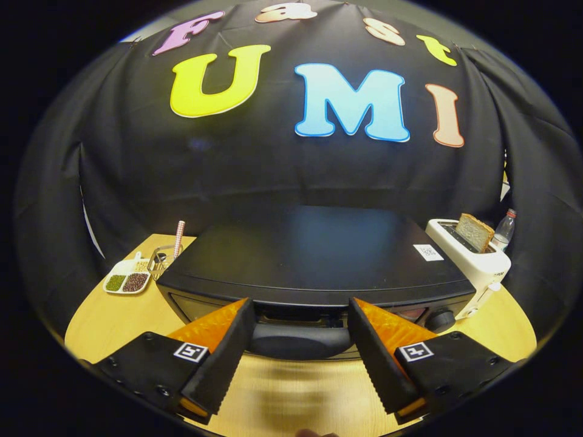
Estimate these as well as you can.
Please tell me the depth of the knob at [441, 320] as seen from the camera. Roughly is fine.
13 cm.
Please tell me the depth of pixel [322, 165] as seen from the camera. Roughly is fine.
53 cm.
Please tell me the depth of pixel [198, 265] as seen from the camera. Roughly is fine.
18 cm.
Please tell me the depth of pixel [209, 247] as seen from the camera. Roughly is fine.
21 cm.
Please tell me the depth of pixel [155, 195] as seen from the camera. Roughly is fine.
56 cm.
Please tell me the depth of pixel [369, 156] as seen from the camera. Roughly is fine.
52 cm.
